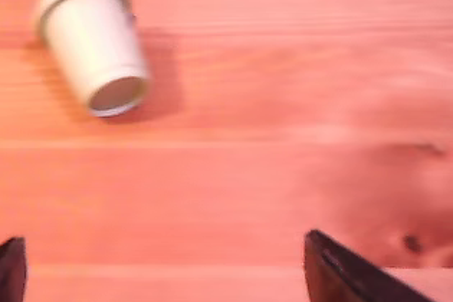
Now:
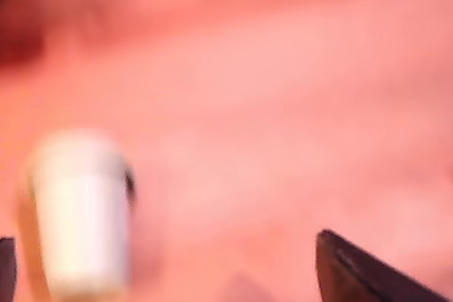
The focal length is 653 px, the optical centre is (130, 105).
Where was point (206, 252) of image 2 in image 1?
[219, 59]
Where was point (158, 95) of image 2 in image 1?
out of view
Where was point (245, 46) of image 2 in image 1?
out of view
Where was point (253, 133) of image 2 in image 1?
out of view
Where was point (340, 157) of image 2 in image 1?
[364, 19]
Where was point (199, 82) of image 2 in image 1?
out of view
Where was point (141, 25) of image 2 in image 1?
out of view
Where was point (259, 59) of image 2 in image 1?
out of view
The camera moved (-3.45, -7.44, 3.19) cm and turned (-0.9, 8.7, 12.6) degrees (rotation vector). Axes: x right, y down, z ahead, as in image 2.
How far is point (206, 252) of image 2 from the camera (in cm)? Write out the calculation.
Match in image 1: (219, 59)
Lens distortion: small
With the camera's turn undone = (219, 59) rotated by (0.9, -8.7, -12.6) degrees = (107, 42)
Disparity in y = 42 − 252 = -210 px
Pixels from centre = 42 − 105 = -63 px
Depth = (focal length × move down − pixels from centre × move ahead) ÷ disparity = (653 × (-7.44) − (-63) × 3.19) ÷ (-210) = (-4858.32 − (-200.97)) ÷ (-210) = -4657.35 ÷ (-210) = 22.2 cm
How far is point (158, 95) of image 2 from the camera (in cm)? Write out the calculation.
Match in image 1: out of view, so can't triangulate
Depth by eye ≈ 27.1 cm
